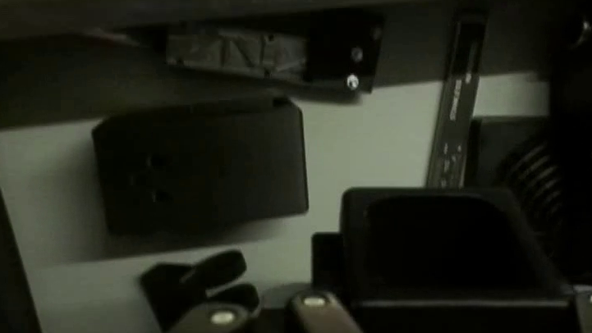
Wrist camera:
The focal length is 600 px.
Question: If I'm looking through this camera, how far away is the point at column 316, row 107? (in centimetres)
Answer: 29.2

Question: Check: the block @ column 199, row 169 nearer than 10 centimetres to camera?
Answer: No.

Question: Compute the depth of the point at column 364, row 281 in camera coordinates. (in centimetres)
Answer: 13.2

